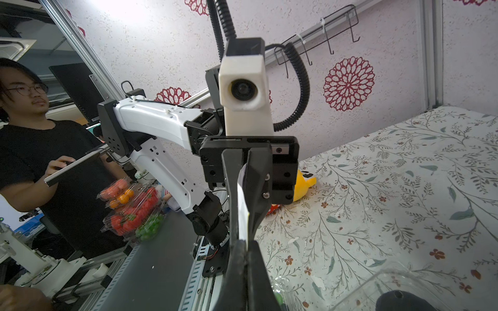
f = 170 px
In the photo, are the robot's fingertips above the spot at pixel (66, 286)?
yes
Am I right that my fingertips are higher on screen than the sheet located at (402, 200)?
no
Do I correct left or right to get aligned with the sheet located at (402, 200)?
right
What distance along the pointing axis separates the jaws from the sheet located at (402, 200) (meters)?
0.235
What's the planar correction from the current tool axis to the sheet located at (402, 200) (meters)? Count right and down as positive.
0.335, 0.168
